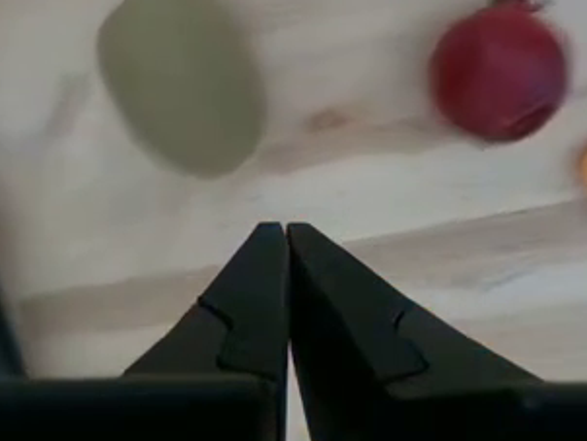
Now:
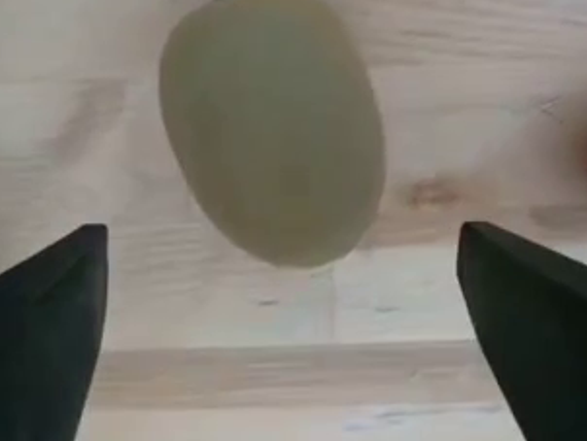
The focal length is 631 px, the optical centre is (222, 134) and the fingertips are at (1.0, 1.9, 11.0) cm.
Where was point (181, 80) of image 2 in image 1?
[114, 58]
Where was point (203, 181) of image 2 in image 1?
[138, 123]
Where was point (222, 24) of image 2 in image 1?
[134, 15]
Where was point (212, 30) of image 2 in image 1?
[129, 20]
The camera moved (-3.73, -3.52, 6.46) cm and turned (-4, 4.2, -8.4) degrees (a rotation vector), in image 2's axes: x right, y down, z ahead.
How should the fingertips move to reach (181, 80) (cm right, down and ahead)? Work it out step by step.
In image 1: (114, 58)
Lens distortion: small
Without the rotation = (114, 58) rotated by (4, -4.2, 8.4) degrees = (80, -7)
Parallax in x = 80 - 181 = -101 px
Pixels from centre = 80 - 222 = -142 px
Depth = (focal length · move right - pixels from centre · move ahead) / parallax = (631 · (-3.73) - (-142) · 6.46) / (-101) = (-2353.63 - (-917.32)) / (-101) = -1436.31 / (-101) = 14.2 cm
Right of the camera = (x - centre x) · depth / focal length = (181 - 222) · 14.2 / 631 = -0.9 cm
Down from the camera = (y - centre y) · depth / focal length = (80 - 134) · 14.2 / 631 = -1.2 cm
From the fingertips = (right, down, depth) - fingertips = (-0.9, -1.2, 14.2) - (1.0, 1.9, 11.0) = (-1.9, -3.1, 3.2) cm
Would closing now pinch that exact spot? no
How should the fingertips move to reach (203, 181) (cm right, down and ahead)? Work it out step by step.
In image 1: (138, 123)
Lens distortion: small
Without the rotation = (138, 123) rotated by (4, -4.2, 8.4) degrees = (96, 63)
Parallax in y = 63 - 181 = -118 px
Pixels from centre = 63 - 134 = -71 px
Depth = (focal length · move down - pixels from centre · move ahead) / parallax = (631 · (-3.52) - (-71) · 6.46) / (-118) = (-2221.12 - (-458.66)) / (-118) = -1762.46 / (-118) = 14.9 cm
Right of the camera = (x - centre x) · depth / focal length = (203 - 222) · 14.9 / 631 = -0.4 cm
Down from the camera = (y - centre y) · depth / focal length = (181 - 134) · 14.9 / 631 = 1.1 cm
From the fingertips = (right, down, depth) - fingertips = (-0.4, 1.1, 14.9) - (1.0, 1.9, 11.0) = (-1.4, -0.8, 3.9) cm
Would closing now pinch that exact spot? no
